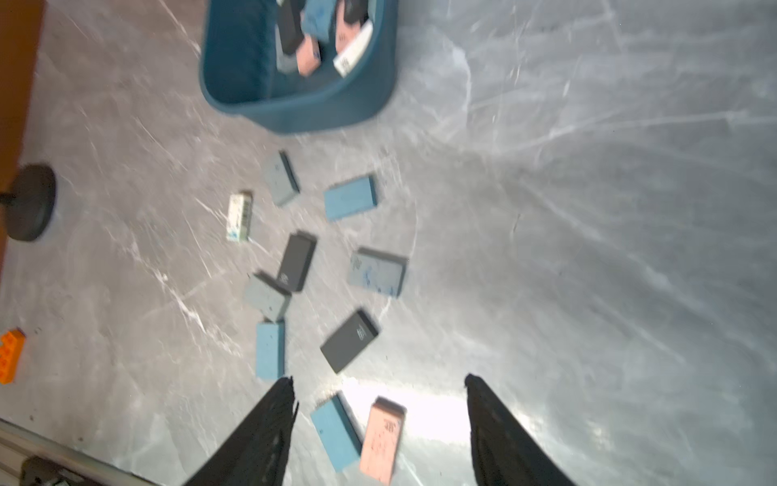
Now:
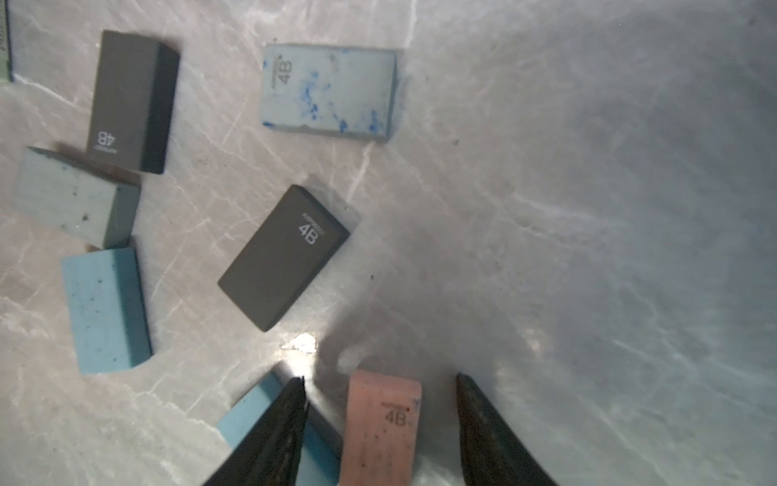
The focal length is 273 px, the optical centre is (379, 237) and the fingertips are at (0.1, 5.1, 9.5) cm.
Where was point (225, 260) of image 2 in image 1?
[322, 336]
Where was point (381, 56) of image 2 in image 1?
[397, 266]
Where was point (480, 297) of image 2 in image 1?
[434, 377]
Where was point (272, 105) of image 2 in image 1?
[351, 276]
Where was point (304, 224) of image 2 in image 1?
[358, 329]
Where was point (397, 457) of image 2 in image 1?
[388, 447]
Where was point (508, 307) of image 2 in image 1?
[447, 384]
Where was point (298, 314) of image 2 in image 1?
[351, 368]
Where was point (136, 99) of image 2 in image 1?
[298, 264]
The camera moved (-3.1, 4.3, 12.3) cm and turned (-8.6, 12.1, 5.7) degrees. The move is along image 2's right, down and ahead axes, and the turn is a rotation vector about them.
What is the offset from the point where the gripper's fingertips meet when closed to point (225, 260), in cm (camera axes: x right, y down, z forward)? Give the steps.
Same point in image 1: (322, 336)
Lens distortion: small
Corrected for the turn = (322, 336) rotated by (8.6, -12.1, -5.7) degrees = (271, 304)
Shift in x = 271 - 225 = 46 px
Pixels from centre = 271 - 379 = -108 px
Depth = (focal length × move right - pixels from centre × move ahead) / shift = (273 × (-3.1) - (-108) × 12.3) / 46 = (-846.3 - (-1328.4)) / 46 = 482.1 / 46 = 10.5 cm
Right of the camera = (x - centre x) × depth / focal length = (225 - 379) × 10.5 / 273 = -5.9 cm
Down from the camera = (y - centre y) × depth / focal length = (260 - 237) × 10.5 / 273 = 0.9 cm
From the fingertips = (right, down, depth) - fingertips = (-5.9, 0.9, 10.5) - (0.1, 5.1, 9.5) = (-6.0, -4.2, 1.0) cm
Is that point where the fingertips would close? no
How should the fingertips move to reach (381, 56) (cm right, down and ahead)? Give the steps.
Same point in image 1: (397, 266)
Lens distortion: small, but non-square pixels can throw off triangulation
Estimated depth ≈ 8.6 cm
Right of the camera ≈ 0.1 cm
Down from the camera ≈ -5.3 cm
From the fingertips = (right, down, depth) - fingertips = (0.1, -5.3, 8.6) - (0.1, 5.1, 9.5) = (0.0, -10.4, -0.9) cm
Is that point where the fingertips would close? no
